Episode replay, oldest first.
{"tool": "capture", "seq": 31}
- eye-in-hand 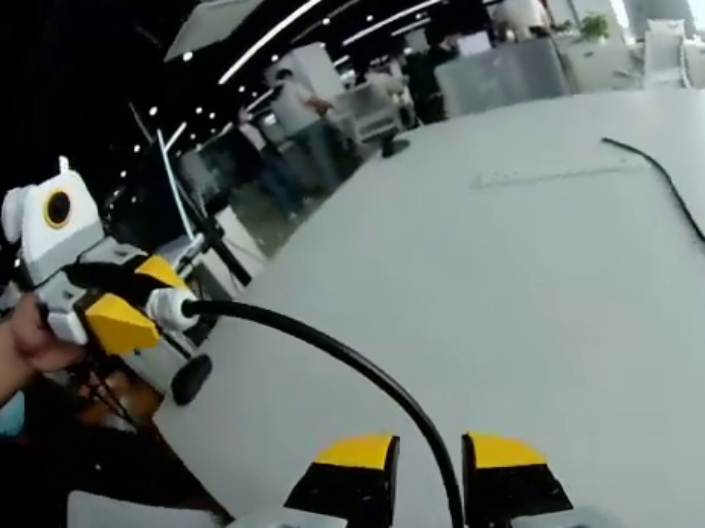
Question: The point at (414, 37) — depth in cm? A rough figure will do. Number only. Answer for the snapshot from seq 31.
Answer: 407

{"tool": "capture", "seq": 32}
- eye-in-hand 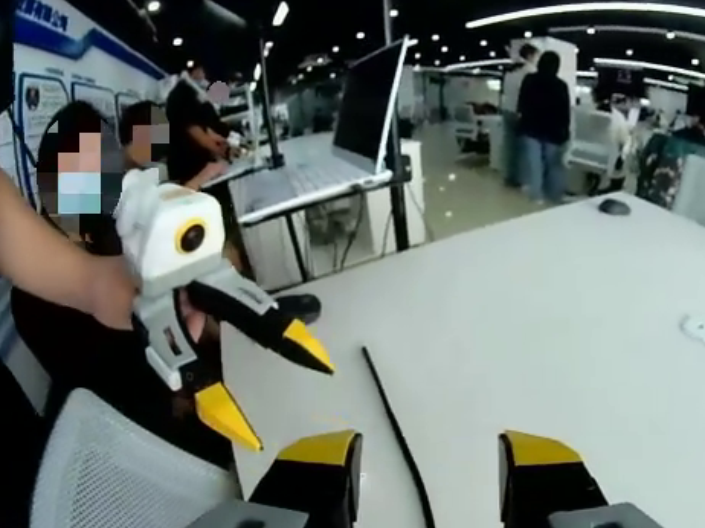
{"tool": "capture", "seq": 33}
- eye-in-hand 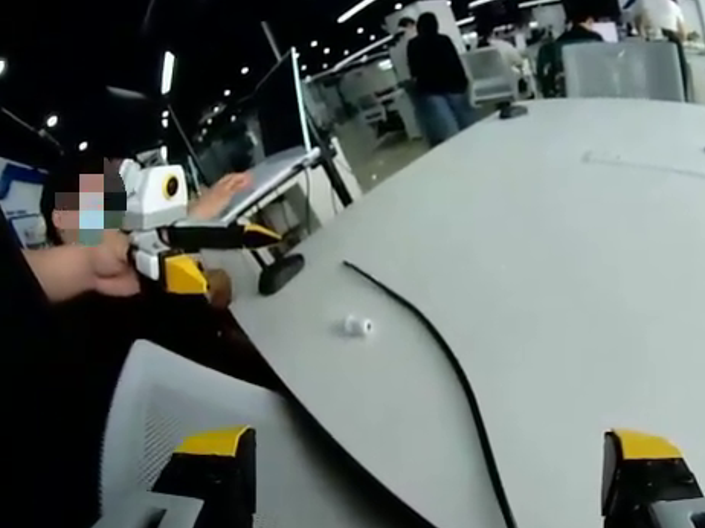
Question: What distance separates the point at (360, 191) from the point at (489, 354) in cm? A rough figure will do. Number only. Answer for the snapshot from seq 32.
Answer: 33

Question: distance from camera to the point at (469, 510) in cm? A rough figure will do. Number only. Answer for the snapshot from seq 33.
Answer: 16

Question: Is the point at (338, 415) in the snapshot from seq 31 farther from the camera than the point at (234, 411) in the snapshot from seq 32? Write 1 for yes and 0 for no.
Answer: 1

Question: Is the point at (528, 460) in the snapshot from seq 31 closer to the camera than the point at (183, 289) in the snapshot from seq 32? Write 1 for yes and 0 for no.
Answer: 1

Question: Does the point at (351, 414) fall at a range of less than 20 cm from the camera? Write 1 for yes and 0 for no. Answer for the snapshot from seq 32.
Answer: 0

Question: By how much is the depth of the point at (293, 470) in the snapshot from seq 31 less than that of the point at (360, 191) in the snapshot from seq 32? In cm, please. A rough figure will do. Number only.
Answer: 27

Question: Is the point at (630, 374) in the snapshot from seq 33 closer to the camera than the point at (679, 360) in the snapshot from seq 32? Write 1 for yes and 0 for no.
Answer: 1

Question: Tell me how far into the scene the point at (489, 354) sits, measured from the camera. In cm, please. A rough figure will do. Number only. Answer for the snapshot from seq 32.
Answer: 34

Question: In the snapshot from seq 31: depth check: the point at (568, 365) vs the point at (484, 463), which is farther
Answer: point at (568, 365)

